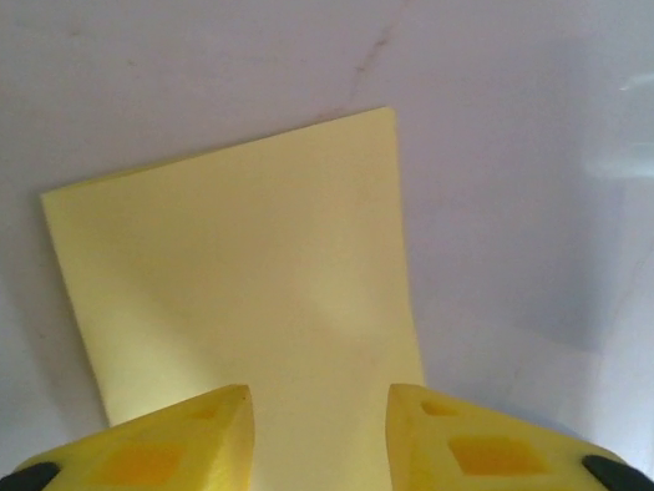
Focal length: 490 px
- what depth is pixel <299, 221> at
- roughly 13.1 centimeters
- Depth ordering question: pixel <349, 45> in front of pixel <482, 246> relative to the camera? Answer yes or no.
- yes
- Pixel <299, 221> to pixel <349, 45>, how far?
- roughly 4.9 centimeters
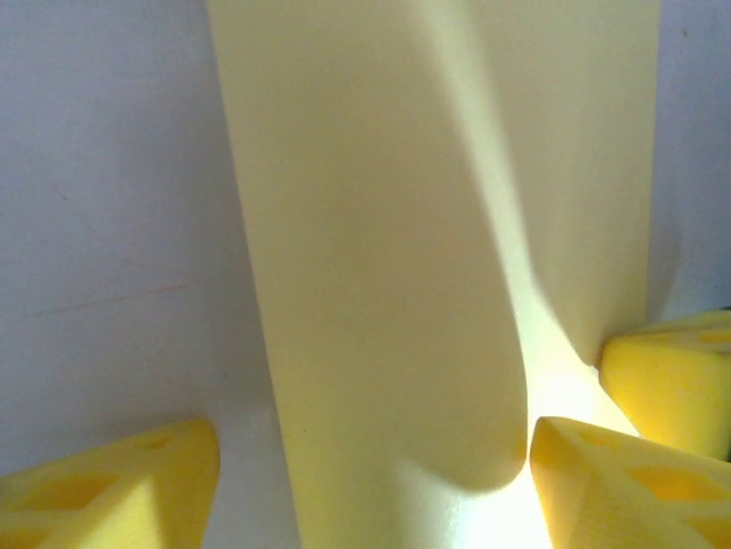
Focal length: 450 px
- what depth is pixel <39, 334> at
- roughly 8.2 centimeters
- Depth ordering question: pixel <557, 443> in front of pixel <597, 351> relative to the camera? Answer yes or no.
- yes
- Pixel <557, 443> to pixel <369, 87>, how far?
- roughly 7.6 centimeters
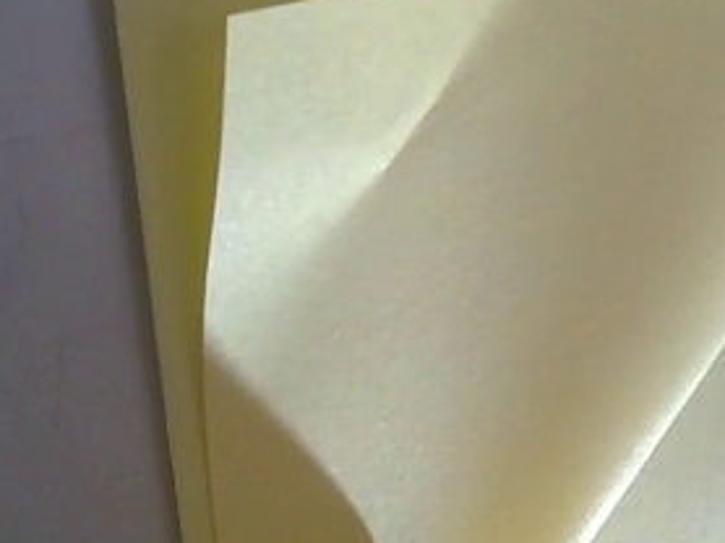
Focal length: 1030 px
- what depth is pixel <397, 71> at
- roughly 7.9 centimeters
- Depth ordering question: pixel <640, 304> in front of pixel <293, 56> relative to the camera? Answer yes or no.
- no
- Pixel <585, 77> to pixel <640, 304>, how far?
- roughly 2.4 centimeters
